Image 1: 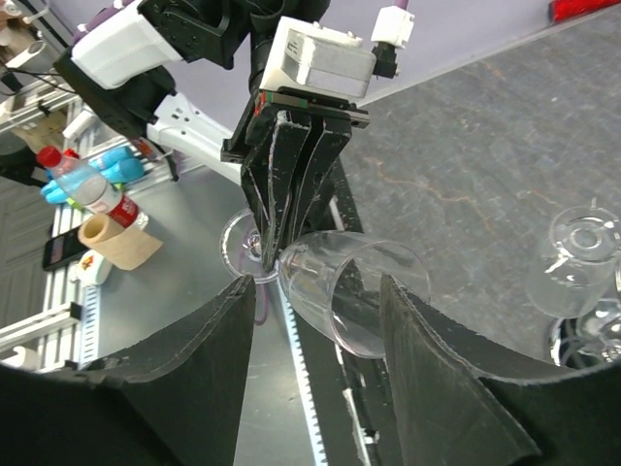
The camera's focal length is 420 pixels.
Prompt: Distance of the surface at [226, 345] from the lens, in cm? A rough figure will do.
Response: The depth is 10 centimetres.

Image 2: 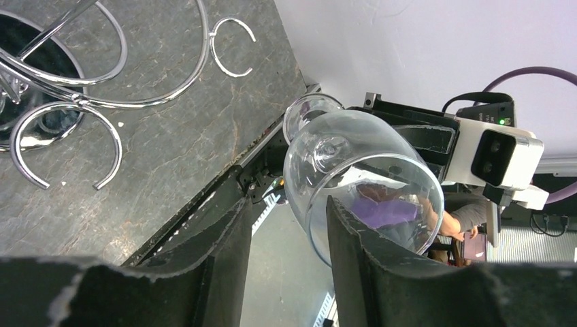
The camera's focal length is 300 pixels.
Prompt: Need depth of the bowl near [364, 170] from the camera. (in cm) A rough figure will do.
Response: Depth: 16 centimetres.

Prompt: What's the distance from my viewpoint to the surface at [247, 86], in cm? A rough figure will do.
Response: Maybe 59 centimetres.

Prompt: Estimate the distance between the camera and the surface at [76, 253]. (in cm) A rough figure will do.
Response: Looks like 34 centimetres.

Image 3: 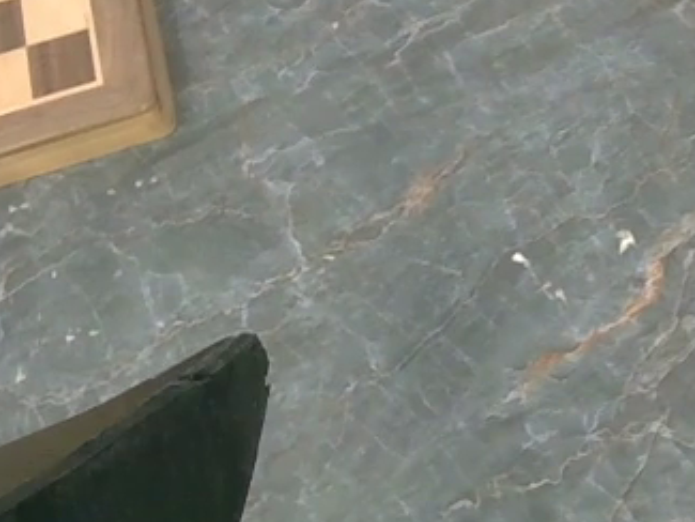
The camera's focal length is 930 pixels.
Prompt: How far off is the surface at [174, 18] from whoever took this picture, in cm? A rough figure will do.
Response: Looks like 49 centimetres.

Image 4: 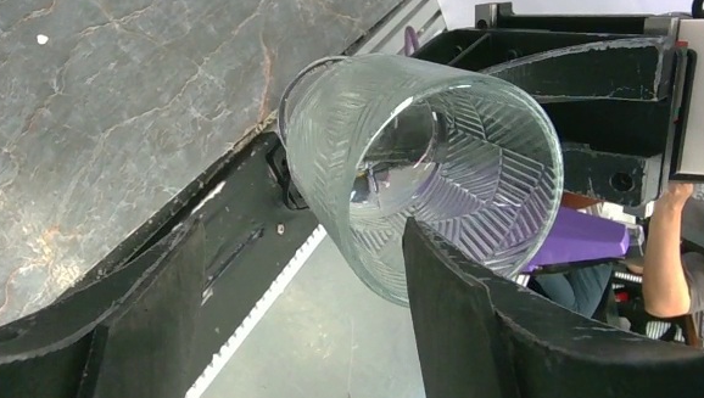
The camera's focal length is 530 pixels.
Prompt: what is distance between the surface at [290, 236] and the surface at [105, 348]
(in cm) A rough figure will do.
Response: My estimate is 45 centimetres.

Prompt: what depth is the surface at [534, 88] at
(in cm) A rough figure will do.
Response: Maybe 21 centimetres.

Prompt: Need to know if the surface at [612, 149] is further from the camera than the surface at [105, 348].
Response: Yep.

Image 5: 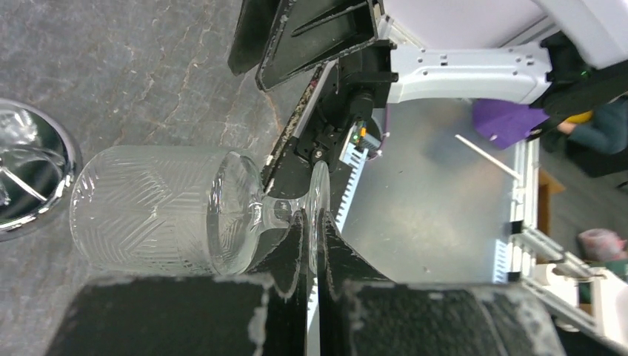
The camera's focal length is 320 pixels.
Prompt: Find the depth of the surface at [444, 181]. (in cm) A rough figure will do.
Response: About 62 centimetres from the camera.

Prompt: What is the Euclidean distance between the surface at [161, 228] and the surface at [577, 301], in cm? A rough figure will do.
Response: 91 centimetres or so.

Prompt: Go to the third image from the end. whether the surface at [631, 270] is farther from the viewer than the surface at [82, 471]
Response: Yep.

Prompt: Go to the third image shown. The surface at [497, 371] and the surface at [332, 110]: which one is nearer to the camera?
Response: The closer one is the surface at [497, 371].

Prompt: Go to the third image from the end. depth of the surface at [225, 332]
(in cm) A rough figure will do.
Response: It's roughly 43 centimetres from the lens.

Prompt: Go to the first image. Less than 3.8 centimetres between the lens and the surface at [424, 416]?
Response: Nope.

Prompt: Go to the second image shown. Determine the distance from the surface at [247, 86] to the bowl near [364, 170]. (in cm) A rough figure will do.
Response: Straight line: 48 centimetres.

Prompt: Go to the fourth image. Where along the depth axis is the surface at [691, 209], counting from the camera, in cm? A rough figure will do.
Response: Somewhere near 133 centimetres.

